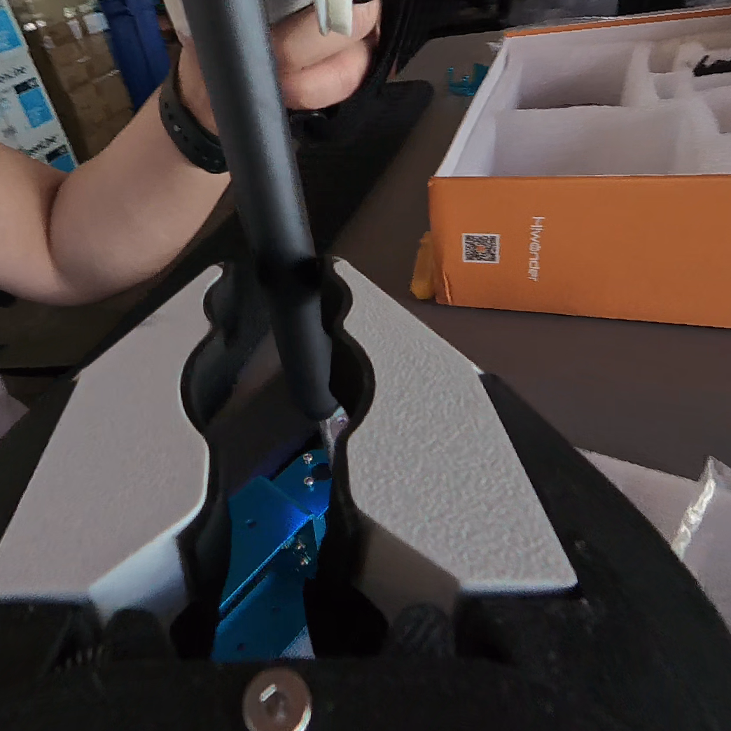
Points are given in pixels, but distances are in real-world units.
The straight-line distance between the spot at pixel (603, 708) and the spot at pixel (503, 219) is 27.4 cm.
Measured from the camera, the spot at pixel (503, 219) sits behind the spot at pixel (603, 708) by 24.6 cm.
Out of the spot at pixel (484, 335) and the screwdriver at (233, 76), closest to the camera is the screwdriver at (233, 76).
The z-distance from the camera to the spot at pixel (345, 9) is 13.9 cm.
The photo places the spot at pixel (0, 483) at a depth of 7.1 cm.
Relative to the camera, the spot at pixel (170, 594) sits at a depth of 7.1 cm.
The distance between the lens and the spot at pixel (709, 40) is 48.3 cm.
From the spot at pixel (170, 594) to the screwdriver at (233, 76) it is 9.7 cm.
